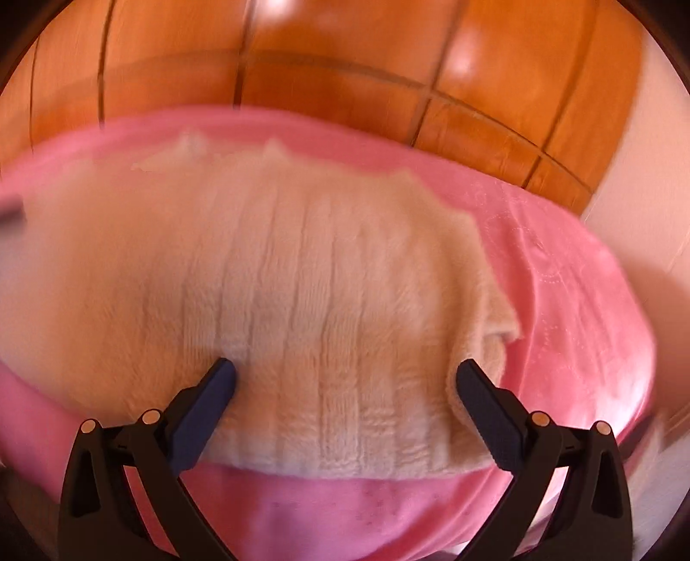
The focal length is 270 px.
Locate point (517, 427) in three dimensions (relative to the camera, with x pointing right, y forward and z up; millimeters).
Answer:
(54, 61, -43)

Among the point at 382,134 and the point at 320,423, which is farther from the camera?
the point at 382,134

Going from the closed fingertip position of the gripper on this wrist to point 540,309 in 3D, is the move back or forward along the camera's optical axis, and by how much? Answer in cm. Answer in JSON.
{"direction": "forward", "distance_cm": 8.7}

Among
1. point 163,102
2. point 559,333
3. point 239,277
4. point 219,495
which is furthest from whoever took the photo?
point 163,102

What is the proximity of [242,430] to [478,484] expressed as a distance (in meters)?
0.132

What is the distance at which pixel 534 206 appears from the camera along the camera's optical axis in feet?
1.555

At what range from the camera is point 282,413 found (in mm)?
105

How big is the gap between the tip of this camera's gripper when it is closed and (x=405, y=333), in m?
0.035

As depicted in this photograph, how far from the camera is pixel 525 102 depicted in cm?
38.6

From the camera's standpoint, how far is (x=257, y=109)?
44.5cm

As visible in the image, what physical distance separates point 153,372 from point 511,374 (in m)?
0.224

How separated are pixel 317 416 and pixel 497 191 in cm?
54.0

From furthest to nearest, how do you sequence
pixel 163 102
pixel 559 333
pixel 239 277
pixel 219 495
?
pixel 163 102 > pixel 559 333 > pixel 239 277 > pixel 219 495

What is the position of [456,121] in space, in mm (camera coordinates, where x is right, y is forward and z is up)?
(256, 467, 380)

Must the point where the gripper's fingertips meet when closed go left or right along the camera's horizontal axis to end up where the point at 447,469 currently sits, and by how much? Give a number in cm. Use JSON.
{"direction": "right", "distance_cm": 5.0}

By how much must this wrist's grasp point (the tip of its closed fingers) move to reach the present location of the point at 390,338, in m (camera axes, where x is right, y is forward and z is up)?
(0.023, 0.004, 0.012)

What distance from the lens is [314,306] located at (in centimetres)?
13.3

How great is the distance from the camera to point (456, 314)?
0.470 ft

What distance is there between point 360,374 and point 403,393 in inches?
0.90

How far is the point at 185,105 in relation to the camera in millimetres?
398

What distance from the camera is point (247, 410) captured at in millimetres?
103

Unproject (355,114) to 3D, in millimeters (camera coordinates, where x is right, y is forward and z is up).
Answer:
(25, 466, 367)

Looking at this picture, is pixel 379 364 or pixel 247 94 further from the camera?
pixel 247 94

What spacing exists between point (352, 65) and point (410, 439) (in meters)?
0.573

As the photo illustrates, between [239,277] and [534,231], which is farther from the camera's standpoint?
[534,231]

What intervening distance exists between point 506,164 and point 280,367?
2.371ft

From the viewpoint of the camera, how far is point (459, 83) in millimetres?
388
